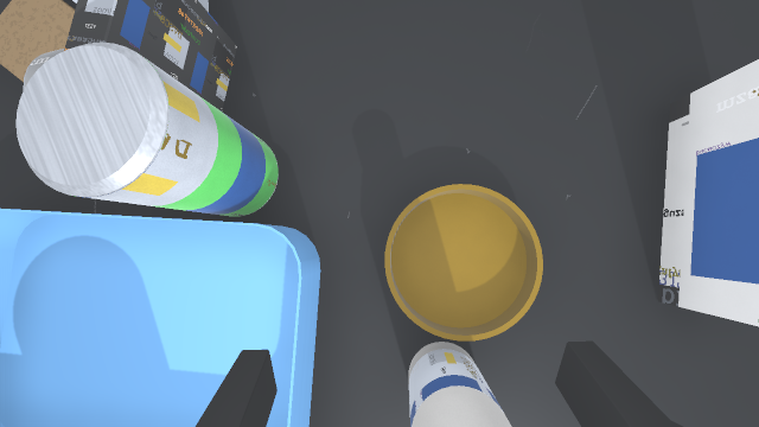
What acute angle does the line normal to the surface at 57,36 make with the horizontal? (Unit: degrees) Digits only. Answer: 90
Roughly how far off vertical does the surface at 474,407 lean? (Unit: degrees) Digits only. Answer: 27
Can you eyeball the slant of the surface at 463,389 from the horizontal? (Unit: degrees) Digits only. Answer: 90
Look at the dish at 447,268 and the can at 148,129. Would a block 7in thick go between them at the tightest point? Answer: No.
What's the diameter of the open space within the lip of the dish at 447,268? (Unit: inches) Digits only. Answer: 4
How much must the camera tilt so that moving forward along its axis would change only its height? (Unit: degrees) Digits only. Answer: 6
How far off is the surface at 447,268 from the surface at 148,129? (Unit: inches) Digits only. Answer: 7
